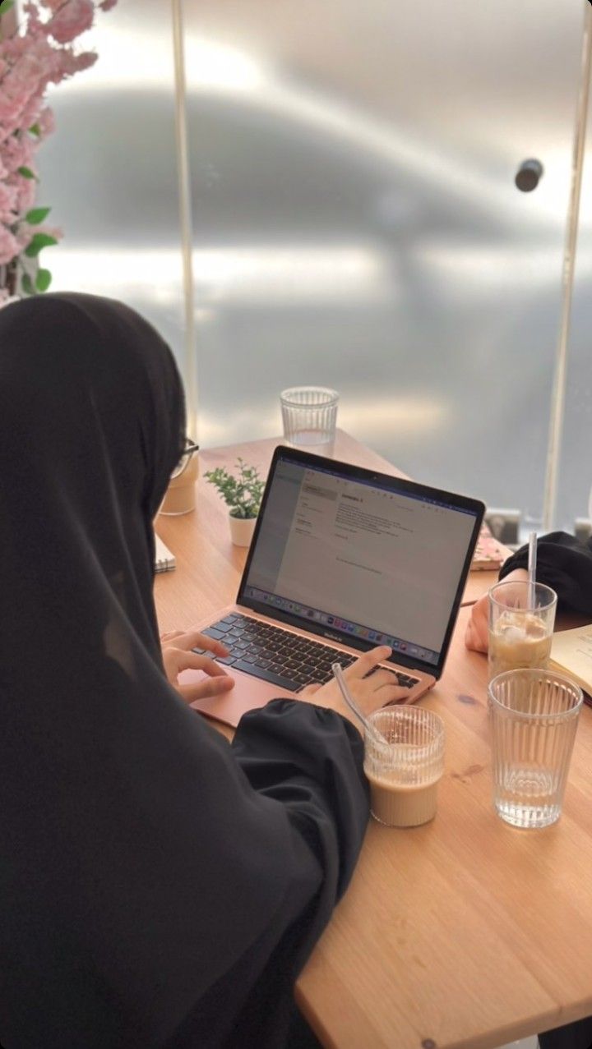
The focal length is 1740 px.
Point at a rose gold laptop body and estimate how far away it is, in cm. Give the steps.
Location: (322, 632)
Endpoints: (211, 716), (433, 489)
Size in the image = sqrt((433 - 211)^2 + (716 - 489)^2) = 318 px
True size ≈ 32.3 cm
Depth = focal length * true size / size in the image = 1740 * 32.3 / 318 = 176.7 cm
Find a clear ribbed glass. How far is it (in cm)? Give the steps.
Location: (531, 743)
Endpoints: (527, 826), (535, 671)
Size in the image = sqrt((535 - 527)^2 + (826 - 671)^2) = 155 px
True size ≈ 14.0 cm
Depth = focal length * true size / size in the image = 1740 * 14.0 / 155 = 157.2 cm
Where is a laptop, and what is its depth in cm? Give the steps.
Location: (342, 580)
Endpoints: (193, 704), (466, 496)
Size in the image = sqrt((466 - 193)^2 + (704 - 496)^2) = 343 px
True size ≈ 35.4 cm
Depth = focal length * true size / size in the image = 1740 * 35.4 / 343 = 179.6 cm
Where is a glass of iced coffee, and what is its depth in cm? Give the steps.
Location: (404, 765)
Endpoints: (402, 825), (405, 706)
Size in the image = sqrt((405 - 402)^2 + (825 - 706)^2) = 119 px
True size ≈ 10.7 cm
Depth = focal length * true size / size in the image = 1740 * 10.7 / 119 = 156.5 cm
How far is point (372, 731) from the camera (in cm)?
157.6
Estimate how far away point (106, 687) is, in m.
1.362
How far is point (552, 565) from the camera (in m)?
1.854
